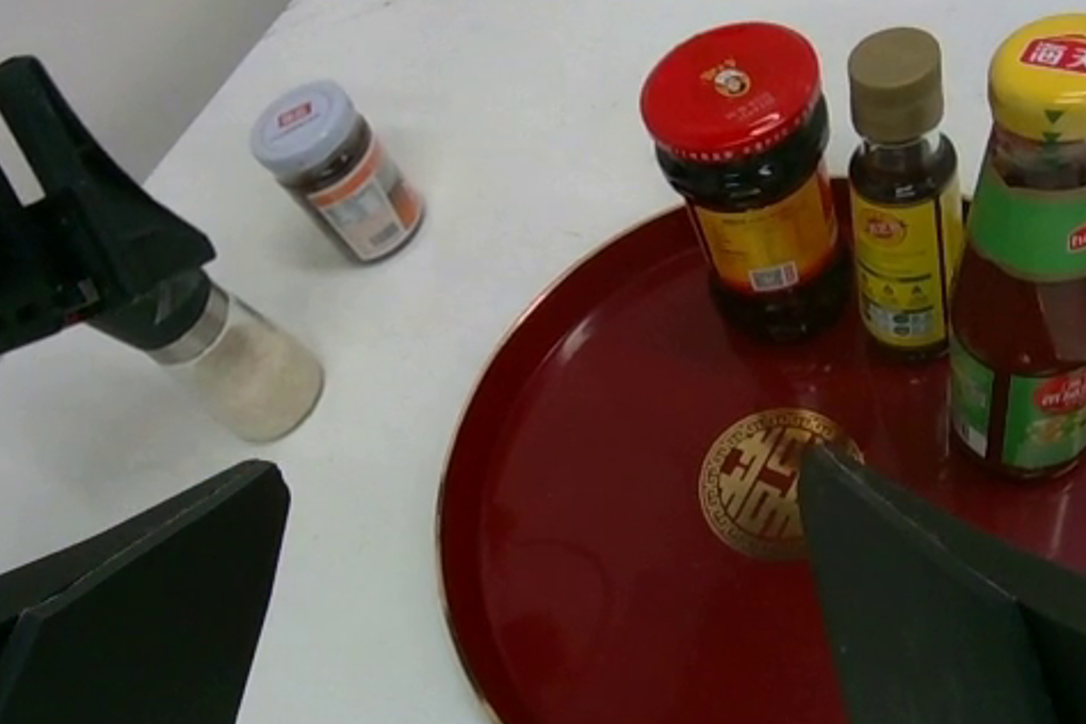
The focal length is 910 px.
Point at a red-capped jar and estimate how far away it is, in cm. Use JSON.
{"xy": [732, 99], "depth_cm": 32.1}
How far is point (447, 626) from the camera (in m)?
0.374
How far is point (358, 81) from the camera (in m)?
0.669
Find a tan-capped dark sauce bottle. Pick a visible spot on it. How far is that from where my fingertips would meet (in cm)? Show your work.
Where the fingertips would meet: pixel (539, 475), depth: about 14.9 cm
Tan-capped dark sauce bottle: pixel (903, 161), depth: about 30.4 cm
Ahead = object depth - fingertip depth = 30.4 - 14.9 = 15.5 cm
Right of the fingertips: about 11.8 cm
Down from the fingertips: about -8.6 cm
Total distance = sqrt(ahead^2 + right^2 + down^2) = sqrt(15.5^2 + 11.8^2 + (-8.6)^2) = 21.3 cm
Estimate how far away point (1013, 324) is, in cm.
26.8
